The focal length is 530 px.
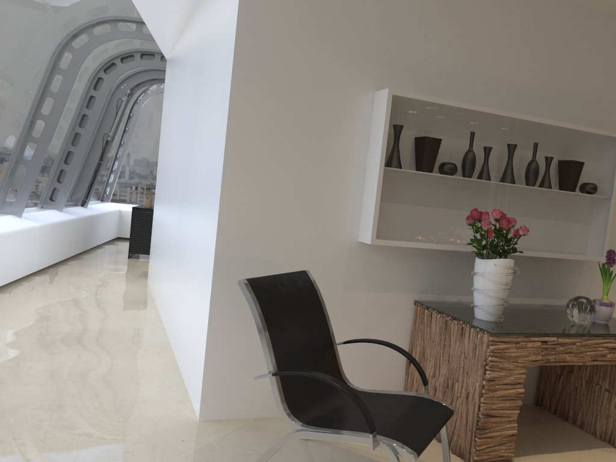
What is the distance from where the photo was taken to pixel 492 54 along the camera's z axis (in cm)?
354

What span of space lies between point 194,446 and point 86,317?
8.84 ft

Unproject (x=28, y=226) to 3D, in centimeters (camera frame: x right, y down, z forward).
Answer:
(-330, -5, 630)

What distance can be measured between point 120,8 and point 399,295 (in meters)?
4.81

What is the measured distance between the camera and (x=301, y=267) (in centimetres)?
322

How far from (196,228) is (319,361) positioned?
4.80ft

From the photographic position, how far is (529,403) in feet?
13.0

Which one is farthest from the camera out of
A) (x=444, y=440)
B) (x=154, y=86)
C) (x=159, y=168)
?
(x=154, y=86)

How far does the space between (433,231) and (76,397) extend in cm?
241

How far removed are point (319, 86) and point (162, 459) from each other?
86.0 inches

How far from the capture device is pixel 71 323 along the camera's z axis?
4.77 metres

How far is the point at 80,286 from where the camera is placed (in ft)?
20.7

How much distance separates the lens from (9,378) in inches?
135

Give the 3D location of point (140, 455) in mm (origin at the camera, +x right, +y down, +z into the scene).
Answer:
(-829, 1112, 2640)

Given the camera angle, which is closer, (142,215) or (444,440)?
(444,440)

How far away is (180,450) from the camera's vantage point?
2736 millimetres

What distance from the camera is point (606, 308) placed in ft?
11.2

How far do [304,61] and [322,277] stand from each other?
4.22 feet

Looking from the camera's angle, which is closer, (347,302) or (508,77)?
(347,302)

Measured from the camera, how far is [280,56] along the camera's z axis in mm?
3044

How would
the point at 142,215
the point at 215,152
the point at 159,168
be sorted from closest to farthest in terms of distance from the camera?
the point at 215,152 → the point at 159,168 → the point at 142,215

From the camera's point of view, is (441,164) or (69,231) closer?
(441,164)

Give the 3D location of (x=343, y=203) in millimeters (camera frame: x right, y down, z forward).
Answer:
(216, -172, 3273)
